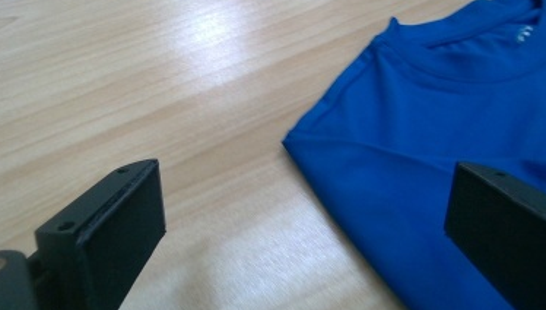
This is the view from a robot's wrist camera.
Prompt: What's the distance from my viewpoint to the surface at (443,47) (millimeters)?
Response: Depth: 183 millimeters.

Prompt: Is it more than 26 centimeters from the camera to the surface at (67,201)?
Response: no

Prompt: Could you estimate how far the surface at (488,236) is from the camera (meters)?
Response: About 0.07 meters from the camera.

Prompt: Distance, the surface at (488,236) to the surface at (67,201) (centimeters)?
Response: Looks like 15 centimeters.

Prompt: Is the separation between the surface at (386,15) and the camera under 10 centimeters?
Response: no

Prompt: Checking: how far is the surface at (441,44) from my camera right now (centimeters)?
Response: 18 centimeters, roughly.

